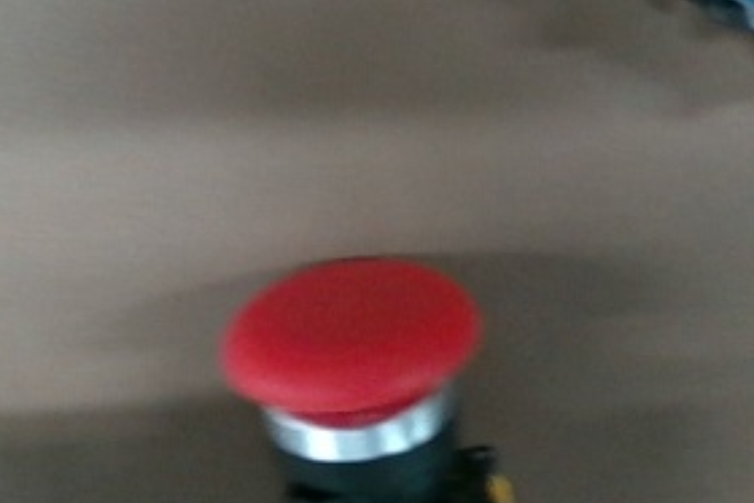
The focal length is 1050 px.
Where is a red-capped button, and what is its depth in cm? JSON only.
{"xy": [346, 342], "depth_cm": 15.2}
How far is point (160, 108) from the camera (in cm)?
16.7
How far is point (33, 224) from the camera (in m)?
0.170
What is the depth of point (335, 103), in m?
0.169
